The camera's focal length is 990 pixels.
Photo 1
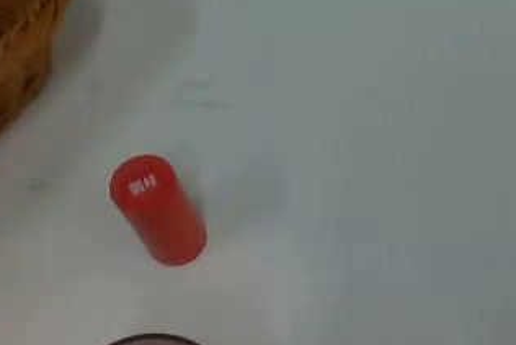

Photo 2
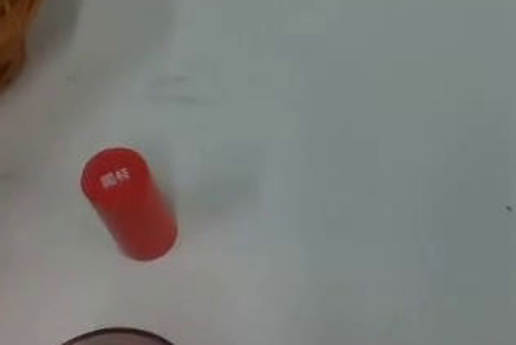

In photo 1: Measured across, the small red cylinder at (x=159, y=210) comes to 1.1 inches.
